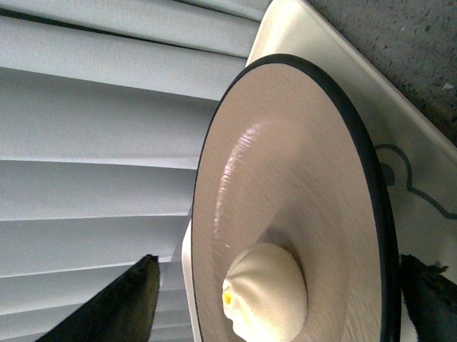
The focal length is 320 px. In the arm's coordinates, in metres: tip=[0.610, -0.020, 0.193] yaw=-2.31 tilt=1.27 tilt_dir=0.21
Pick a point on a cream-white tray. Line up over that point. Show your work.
Cream-white tray: pixel (436, 191)
Spot straight below the gripper: (432, 256)
Gap right in the image ≈ 0.002 m
Gap up in the image ≈ 0.026 m
Image right, in the arm's axes = (cos(yaw), sin(yaw)) = (cos(-2.31), sin(-2.31)) = (-0.674, -0.739)
Image up, in the arm's axes = (-sin(yaw), cos(yaw)) = (0.739, -0.674)
Move = gap right · image right + gap up · image up = 0.002 · (-0.674, -0.739) + 0.026 · (0.739, -0.674) = (0.018, -0.019) m
New position = tip + move = (0.610, -0.020) + (0.018, -0.019) = (0.628, -0.039) m
Length of the move = √(0.018² + (-0.019)²) = 0.026 m
Lined up before the move (within 0.02 m)? 0.026 ≥ 0.02, so no
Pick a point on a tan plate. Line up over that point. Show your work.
Tan plate: pixel (309, 158)
Spot straight below the gripper: (432, 256)
Gap right in the image ≈ -0.049 m
Gap up in the image ≈ 0.045 m
Image right, in the arm's axes = (cos(yaw), sin(yaw)) = (cos(-2.31), sin(-2.31)) = (-0.674, -0.739)
Image up, in the arm's axes = (-sin(yaw), cos(yaw)) = (0.739, -0.674)
Move = gap right · image right + gap up · image up = -0.049 · (-0.674, -0.739) + 0.045 · (0.739, -0.674) = (0.066, 0.006) m
New position = tip + move = (0.610, -0.020) + (0.066, 0.006) = (0.676, -0.014) m
Length of the move = √(0.066² + 0.006²) = 0.066 m
Lined up before the move (within 0.02 m)? 0.066 ≥ 0.02, so no
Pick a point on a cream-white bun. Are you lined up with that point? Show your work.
Cream-white bun: pixel (266, 295)
Spot straight below the gripper: (432, 256)
Gap right in the image ≈ -0.057 m
Gap up in the image ≈ -0.026 m
Image right, in the arm's axes = (cos(yaw), sin(yaw)) = (cos(-2.31), sin(-2.31)) = (-0.674, -0.739)
Image up, in the arm's axes = (-sin(yaw), cos(yaw)) = (0.739, -0.674)
Move = gap right · image right + gap up · image up = -0.057 · (-0.674, -0.739) + (-0.026) · (0.739, -0.674) = (0.019, 0.060) m
New position = tip + move = (0.610, -0.020) + (0.019, 0.060) = (0.629, 0.040) m
Length of the move = √(0.019² + 0.060²) = 0.063 m
Lined up (within 0.02 m)? 0.063 ≥ 0.02, so no
